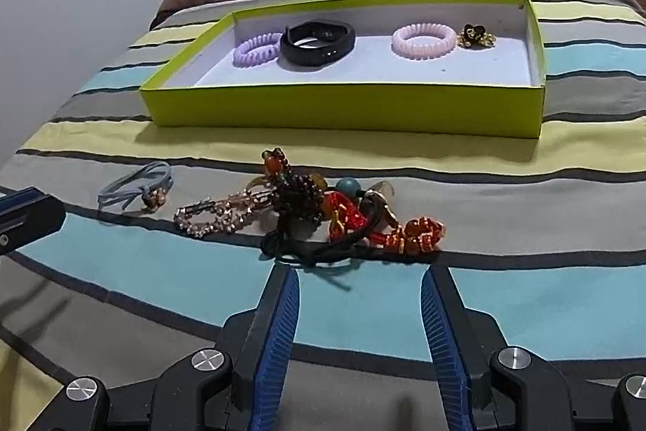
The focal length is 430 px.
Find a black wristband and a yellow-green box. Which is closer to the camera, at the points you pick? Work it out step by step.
Black wristband: at (334, 40), depth ≈ 35.2 cm
Yellow-green box: at (470, 90), depth ≈ 21.6 cm
Depths: 21.6 < 35.2
Answer: yellow-green box
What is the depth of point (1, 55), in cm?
107.5
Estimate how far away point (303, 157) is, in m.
0.25
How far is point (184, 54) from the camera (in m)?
0.34
